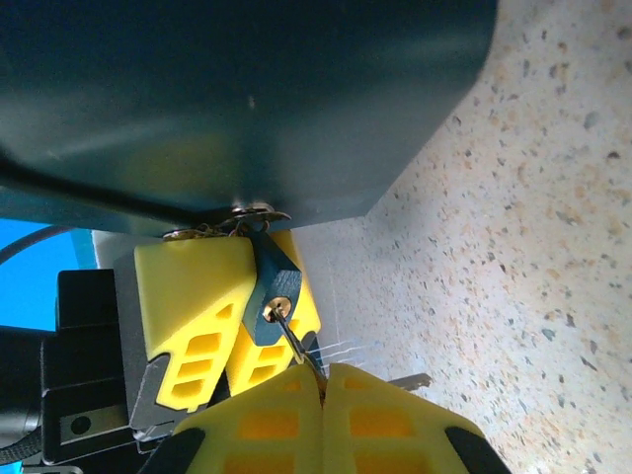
How far does the camera sit from the key located at (x=292, y=338) (centimetres)? Round it.
roughly 10 centimetres

Estimate the camera's range to the padlock located at (x=269, y=289). [centimetres] Round it.
roughly 10 centimetres

I'd like the distance from the camera to pixel (x=439, y=156). [centimetres] Round it.
roughly 13 centimetres

In this photo, does pixel (x=218, y=211) lie less than 22 centimetres from the point the shot was taken from? (Y/N)
Y

Estimate the camera's range to pixel (x=241, y=277). [centimetres] Round it.
roughly 10 centimetres

Give the depth of pixel (x=479, y=109) relative to the camera. [centimetres] Round it.
roughly 10 centimetres

